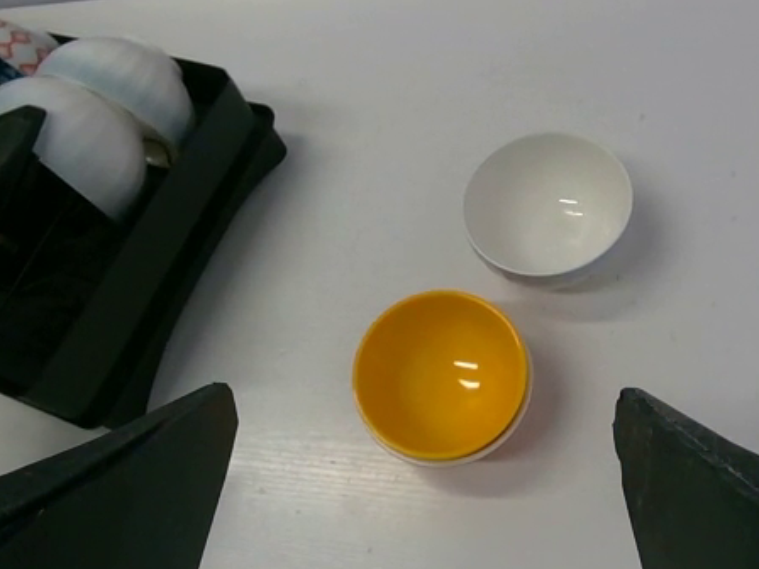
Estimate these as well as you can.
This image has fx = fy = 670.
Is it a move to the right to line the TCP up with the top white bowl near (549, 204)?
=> yes
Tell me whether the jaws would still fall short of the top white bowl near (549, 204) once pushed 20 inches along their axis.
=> no
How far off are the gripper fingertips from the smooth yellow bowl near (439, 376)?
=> 12.3 inches
